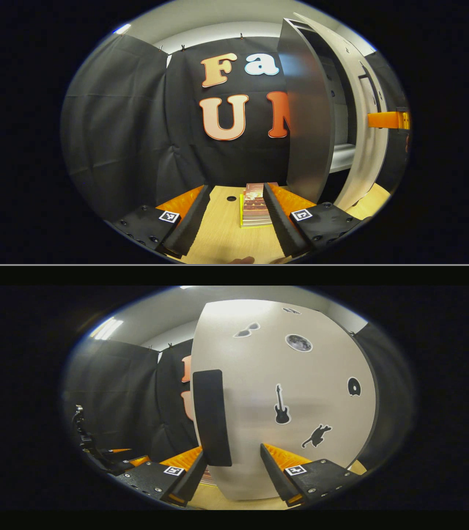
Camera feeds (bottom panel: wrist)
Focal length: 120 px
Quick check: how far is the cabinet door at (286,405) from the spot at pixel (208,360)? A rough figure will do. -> They're about 132 mm apart.
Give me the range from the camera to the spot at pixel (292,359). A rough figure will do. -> Depth: 143 mm.
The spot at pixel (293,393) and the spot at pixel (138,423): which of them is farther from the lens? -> The farther one is the spot at pixel (138,423).
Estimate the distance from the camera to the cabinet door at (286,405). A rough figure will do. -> 144 mm.
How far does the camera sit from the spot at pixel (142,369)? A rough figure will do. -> Depth: 653 mm.
